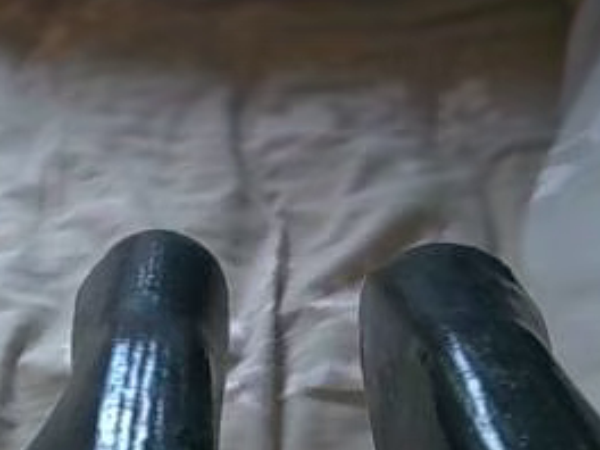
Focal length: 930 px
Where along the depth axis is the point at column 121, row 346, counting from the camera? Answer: The point at column 121, row 346 has a depth from the camera of 0.077 m.
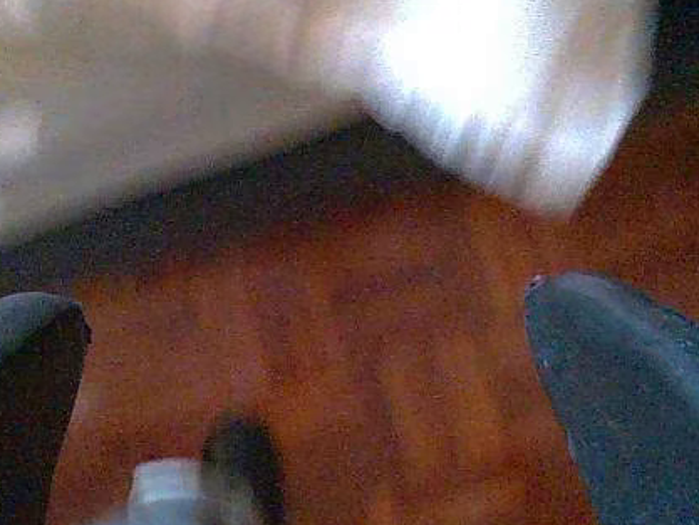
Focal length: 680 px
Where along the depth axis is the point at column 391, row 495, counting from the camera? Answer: The point at column 391, row 495 has a depth from the camera of 0.686 m.
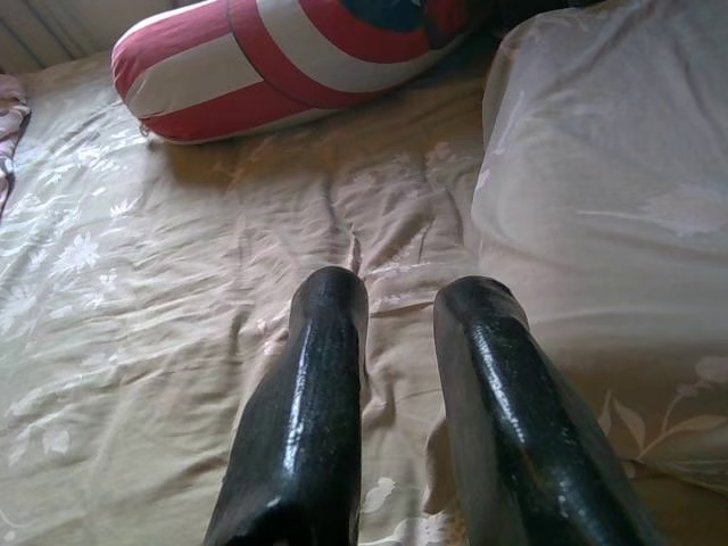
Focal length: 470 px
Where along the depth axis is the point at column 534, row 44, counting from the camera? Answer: The point at column 534, row 44 has a depth from the camera of 0.591 m.
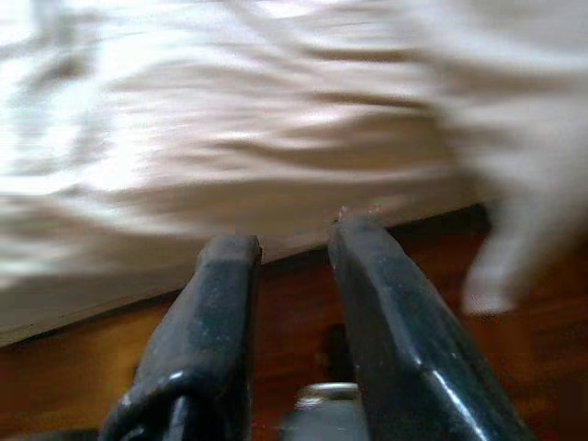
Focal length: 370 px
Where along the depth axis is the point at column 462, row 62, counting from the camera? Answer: The point at column 462, row 62 has a depth from the camera of 0.188 m.
